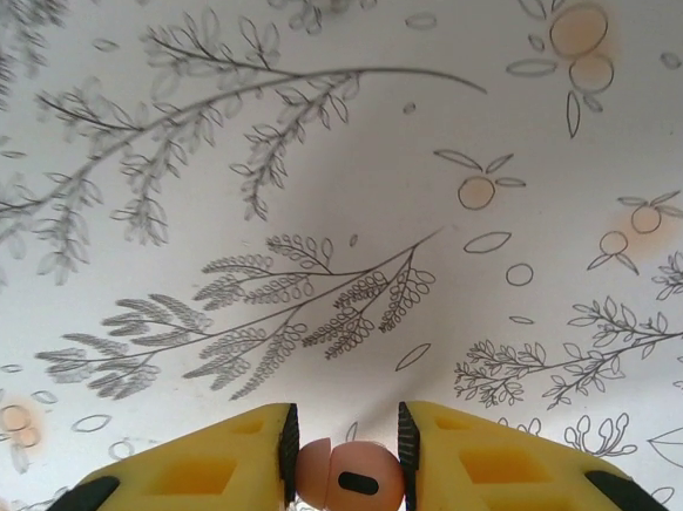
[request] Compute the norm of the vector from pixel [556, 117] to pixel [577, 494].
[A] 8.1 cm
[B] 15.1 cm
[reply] [A]
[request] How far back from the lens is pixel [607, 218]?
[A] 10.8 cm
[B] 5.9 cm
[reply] [A]
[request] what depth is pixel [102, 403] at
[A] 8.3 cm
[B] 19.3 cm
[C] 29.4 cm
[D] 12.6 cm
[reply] [D]
